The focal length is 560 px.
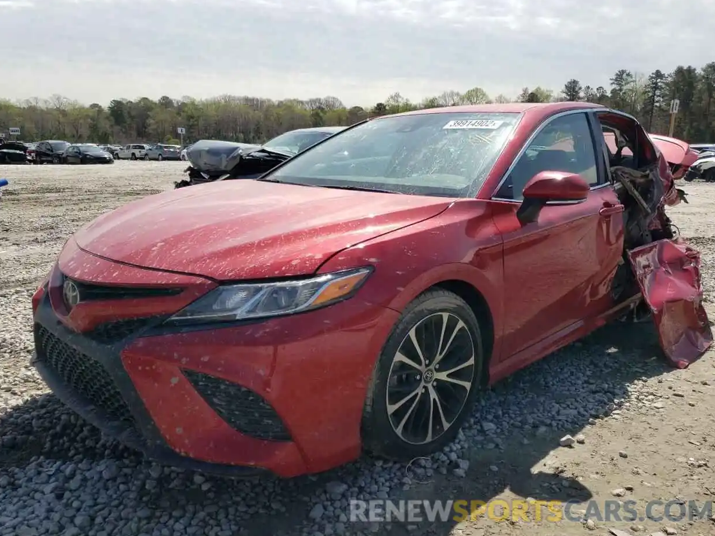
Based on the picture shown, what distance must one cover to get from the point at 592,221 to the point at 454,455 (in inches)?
64.8

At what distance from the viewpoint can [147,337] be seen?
193 cm

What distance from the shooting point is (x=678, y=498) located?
7.60 feet

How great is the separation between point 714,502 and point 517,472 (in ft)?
2.54

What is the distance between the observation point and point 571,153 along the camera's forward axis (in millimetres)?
3471

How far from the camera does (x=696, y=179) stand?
22859 mm

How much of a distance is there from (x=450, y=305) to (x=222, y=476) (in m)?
1.12

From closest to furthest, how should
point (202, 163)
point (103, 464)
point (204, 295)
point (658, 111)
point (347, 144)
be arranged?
point (204, 295) < point (103, 464) < point (347, 144) < point (202, 163) < point (658, 111)

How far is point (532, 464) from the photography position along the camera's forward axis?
2.53m

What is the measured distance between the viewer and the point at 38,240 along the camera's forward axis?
752 cm

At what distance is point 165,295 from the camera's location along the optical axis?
1973 mm

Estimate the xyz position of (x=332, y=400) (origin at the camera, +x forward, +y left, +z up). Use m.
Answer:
(2.01, 0.09, -0.47)

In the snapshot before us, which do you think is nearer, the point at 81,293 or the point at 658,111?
the point at 81,293

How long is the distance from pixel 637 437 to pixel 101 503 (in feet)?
8.03

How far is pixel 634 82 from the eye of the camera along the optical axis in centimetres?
7571

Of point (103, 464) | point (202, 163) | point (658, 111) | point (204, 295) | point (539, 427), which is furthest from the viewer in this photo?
point (658, 111)

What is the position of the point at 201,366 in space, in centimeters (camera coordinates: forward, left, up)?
(188, 52, -33)

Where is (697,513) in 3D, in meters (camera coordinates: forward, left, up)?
(2.22, -1.35, -0.97)

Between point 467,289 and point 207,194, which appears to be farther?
point 207,194

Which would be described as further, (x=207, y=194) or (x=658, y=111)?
(x=658, y=111)

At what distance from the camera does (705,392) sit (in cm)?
327

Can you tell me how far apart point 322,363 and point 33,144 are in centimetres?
5024

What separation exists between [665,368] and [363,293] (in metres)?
2.58
